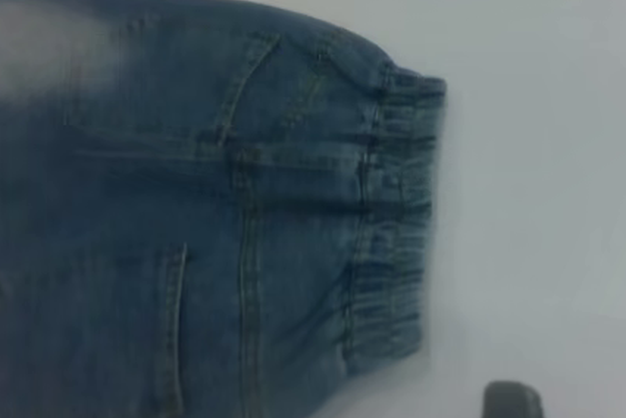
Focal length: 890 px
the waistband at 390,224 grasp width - 4.0 cm
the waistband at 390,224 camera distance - 53.4 cm
